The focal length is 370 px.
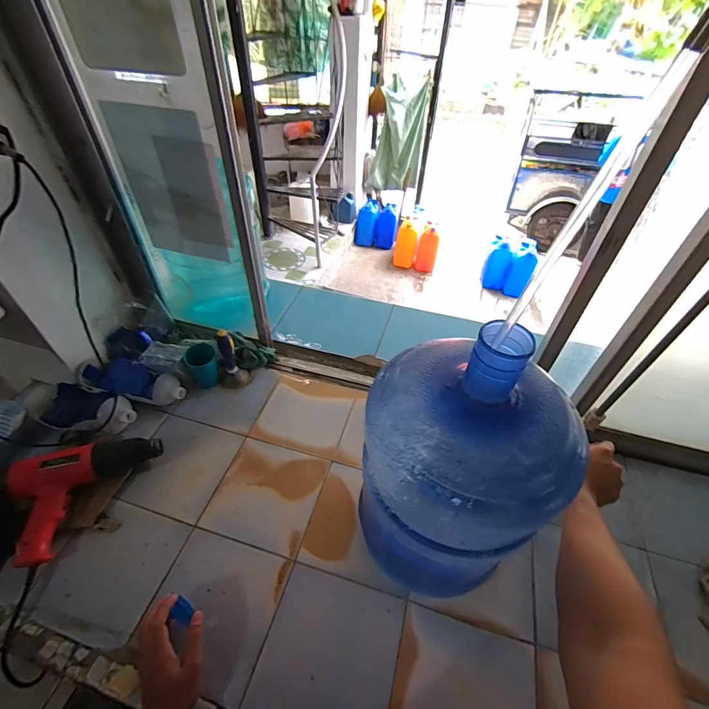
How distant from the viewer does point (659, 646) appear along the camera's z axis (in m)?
0.292

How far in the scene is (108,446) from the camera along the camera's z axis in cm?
72.6

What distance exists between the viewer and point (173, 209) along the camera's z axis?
798mm

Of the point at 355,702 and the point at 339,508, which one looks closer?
the point at 355,702

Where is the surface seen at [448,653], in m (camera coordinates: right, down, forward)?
(0.147, 0.469, 0.574)

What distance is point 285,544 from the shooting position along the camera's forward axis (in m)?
0.675

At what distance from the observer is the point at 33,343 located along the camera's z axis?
84.7cm

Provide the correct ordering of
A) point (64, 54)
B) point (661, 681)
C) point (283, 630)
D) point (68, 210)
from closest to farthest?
1. point (661, 681)
2. point (283, 630)
3. point (64, 54)
4. point (68, 210)

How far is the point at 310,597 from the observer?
625 millimetres

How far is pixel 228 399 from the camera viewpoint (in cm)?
91.8

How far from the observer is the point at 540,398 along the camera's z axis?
0.412 meters

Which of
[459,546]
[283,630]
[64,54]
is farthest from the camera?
[64,54]

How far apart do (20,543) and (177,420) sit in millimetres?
332

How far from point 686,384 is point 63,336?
133.4 cm

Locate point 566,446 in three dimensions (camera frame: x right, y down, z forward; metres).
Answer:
(0.223, 0.097, 0.386)

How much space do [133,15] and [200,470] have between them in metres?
0.827

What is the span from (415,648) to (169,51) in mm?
1042

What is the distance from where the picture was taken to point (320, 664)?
1.847ft

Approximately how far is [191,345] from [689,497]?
1.152 metres

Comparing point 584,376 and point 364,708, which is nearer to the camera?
point 364,708

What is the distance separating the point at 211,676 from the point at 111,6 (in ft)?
3.543

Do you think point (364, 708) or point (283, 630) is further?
point (283, 630)

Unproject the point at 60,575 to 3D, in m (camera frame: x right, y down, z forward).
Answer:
(-0.515, 0.388, 0.643)
